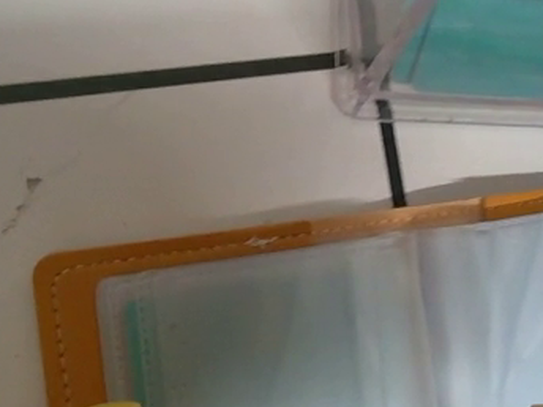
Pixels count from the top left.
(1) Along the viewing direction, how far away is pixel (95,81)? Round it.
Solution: 13cm
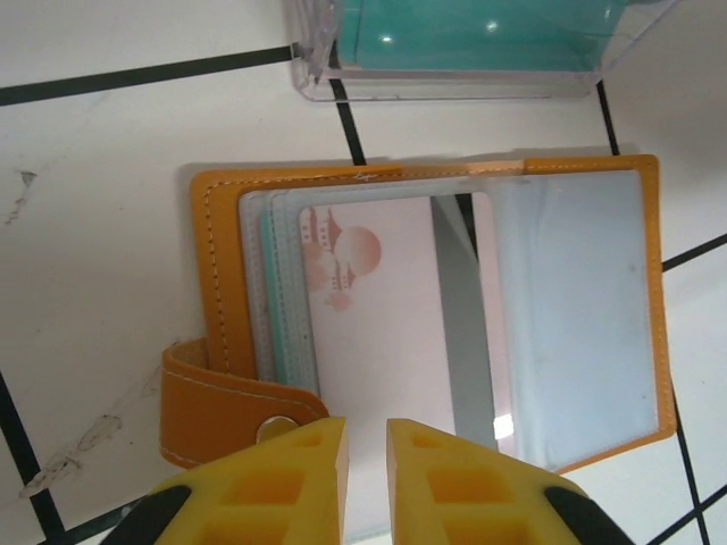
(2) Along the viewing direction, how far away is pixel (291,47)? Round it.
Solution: 12cm
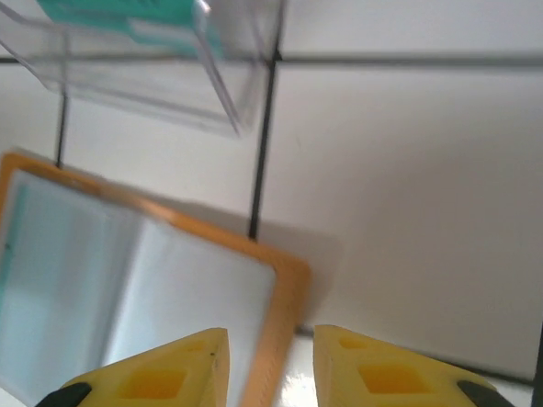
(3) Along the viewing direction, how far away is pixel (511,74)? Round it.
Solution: 12cm
